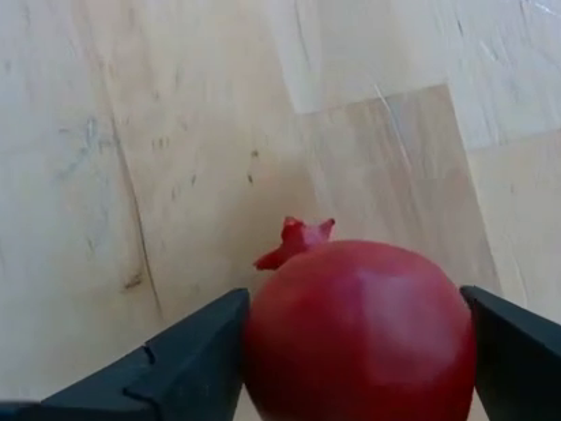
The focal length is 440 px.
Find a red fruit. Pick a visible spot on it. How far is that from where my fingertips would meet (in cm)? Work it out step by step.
Where the fingertips would meet: pixel (362, 311), depth: about 10.9 cm
Red fruit: pixel (358, 341), depth: about 7.6 cm
Forward = object depth - fingertip depth = 7.6 - 10.9 = -3.3 cm
Right of the fingertips: about -0.4 cm
Down from the fingertips: about 0.0 cm
Straight-line distance = sqrt(forward^2 + right^2 + down^2) = sqrt((-3.3)^2 + (-0.4)^2 + 0.0^2) = 3.3 cm
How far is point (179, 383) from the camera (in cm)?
6.4
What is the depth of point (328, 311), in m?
0.08
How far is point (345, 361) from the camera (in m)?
0.08
